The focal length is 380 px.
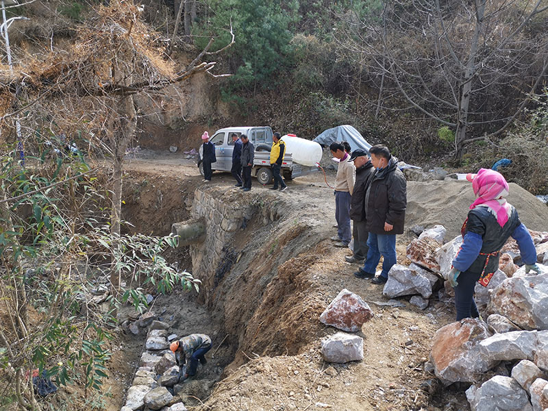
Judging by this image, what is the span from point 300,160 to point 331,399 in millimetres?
8571

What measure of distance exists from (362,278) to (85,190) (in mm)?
3737

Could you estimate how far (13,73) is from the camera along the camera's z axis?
5062mm

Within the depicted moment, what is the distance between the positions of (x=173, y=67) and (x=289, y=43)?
41.5ft

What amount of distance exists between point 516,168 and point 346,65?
1088 centimetres

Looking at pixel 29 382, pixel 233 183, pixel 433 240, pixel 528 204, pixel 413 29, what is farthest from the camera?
pixel 413 29

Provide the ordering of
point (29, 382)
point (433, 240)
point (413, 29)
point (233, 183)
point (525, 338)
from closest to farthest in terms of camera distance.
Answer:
point (525, 338) < point (29, 382) < point (433, 240) < point (233, 183) < point (413, 29)

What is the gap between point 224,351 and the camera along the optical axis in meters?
7.24

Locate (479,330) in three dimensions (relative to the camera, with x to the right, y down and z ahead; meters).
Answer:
(1.81, 1.10, 3.37)

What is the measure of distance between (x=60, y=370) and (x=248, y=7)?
18.2m

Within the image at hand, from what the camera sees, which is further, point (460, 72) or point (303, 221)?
point (460, 72)

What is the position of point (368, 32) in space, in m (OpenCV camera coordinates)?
(4.10, -7.47, 16.53)

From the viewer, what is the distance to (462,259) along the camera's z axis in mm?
3432

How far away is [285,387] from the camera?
355cm

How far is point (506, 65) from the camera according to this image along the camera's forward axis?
14.8 metres

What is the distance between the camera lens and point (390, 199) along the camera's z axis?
195 inches

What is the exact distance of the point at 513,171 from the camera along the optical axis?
10.6 m

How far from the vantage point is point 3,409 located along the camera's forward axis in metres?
3.76

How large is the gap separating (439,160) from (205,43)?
12299 mm

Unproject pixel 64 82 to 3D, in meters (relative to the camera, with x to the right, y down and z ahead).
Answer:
(-3.11, -1.83, 5.69)

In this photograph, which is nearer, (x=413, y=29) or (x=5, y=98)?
(x=5, y=98)

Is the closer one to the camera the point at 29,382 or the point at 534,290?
the point at 534,290

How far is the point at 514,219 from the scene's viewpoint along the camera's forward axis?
11.5ft
